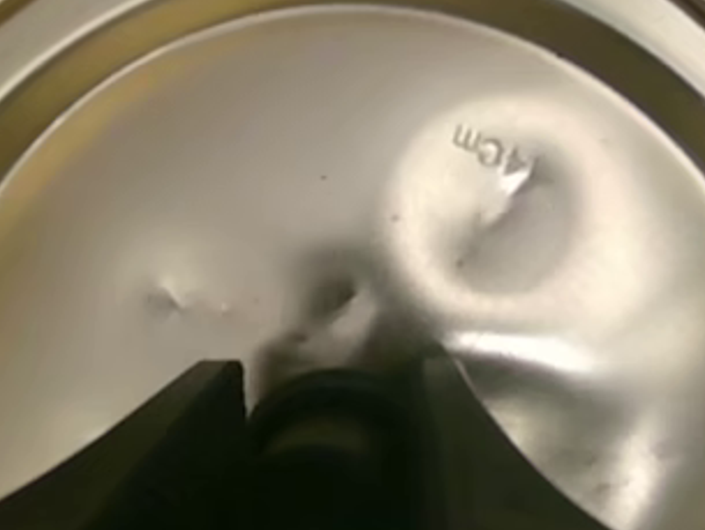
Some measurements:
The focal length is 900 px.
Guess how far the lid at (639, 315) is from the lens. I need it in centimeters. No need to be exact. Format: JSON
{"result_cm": 13}
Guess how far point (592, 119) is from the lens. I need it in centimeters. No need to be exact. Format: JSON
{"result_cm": 13}
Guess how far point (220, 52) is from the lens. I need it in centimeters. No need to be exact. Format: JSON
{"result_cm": 14}
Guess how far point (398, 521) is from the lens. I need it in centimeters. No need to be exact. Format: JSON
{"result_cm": 12}
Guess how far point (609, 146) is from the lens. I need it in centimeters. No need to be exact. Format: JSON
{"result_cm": 13}
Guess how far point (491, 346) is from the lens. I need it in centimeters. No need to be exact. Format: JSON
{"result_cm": 14}
